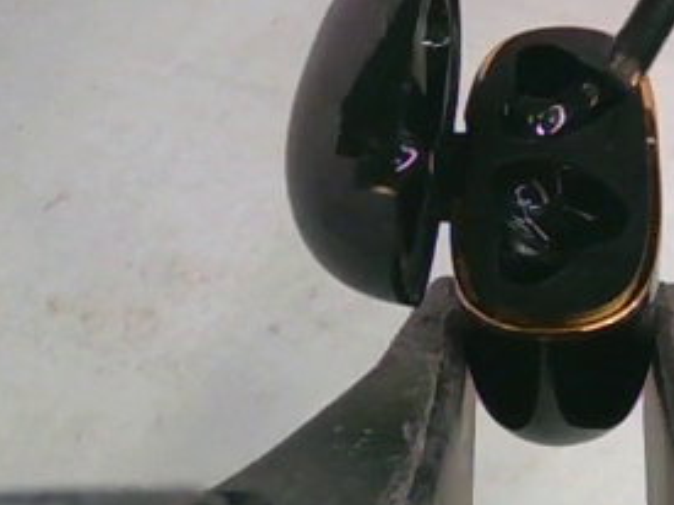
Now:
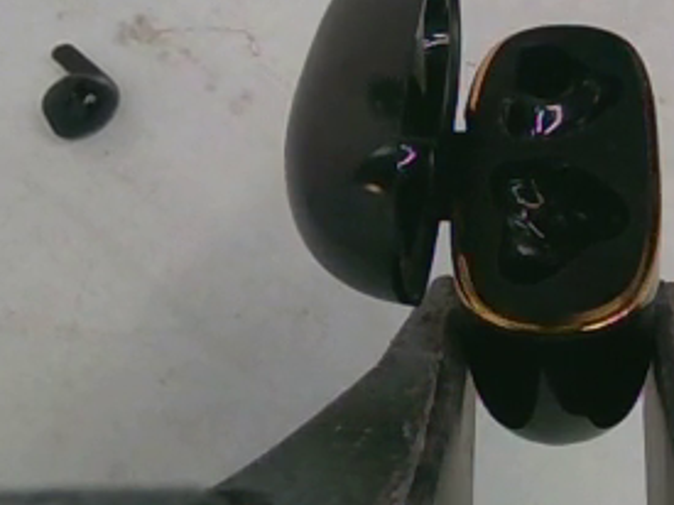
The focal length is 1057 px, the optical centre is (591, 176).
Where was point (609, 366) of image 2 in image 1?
on the gripper
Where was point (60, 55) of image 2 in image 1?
out of view
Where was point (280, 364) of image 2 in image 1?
out of view
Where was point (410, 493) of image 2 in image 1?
on the gripper
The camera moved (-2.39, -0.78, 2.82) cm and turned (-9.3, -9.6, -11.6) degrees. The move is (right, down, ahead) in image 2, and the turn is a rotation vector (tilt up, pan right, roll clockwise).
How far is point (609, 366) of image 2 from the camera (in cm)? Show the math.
In image 1: it moves with the camera, so can't triangulate
Estimated depth ≈ 11.1 cm
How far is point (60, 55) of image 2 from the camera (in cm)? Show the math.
In image 1: out of view, so can't triangulate
Estimated depth ≈ 27.5 cm
